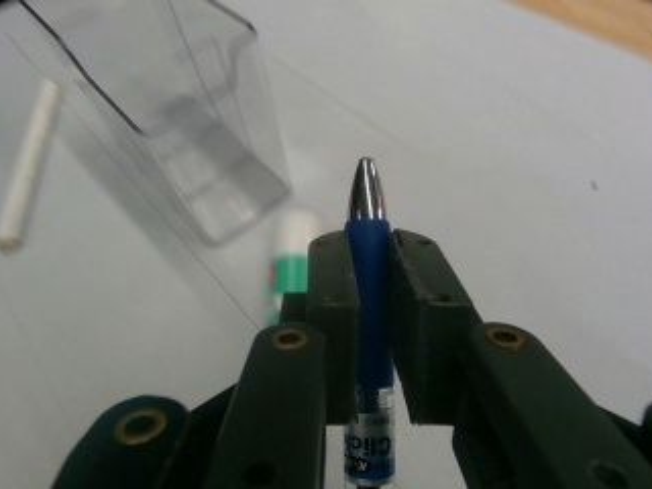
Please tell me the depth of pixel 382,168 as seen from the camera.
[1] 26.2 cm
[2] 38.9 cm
[1]
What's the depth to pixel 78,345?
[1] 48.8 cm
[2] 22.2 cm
[2]
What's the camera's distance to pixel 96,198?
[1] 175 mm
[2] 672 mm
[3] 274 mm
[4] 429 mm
[3]
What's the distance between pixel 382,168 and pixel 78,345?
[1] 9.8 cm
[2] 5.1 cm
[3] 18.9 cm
[3]
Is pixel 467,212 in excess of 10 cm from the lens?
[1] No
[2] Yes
[2]
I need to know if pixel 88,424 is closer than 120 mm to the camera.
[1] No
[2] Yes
[1]
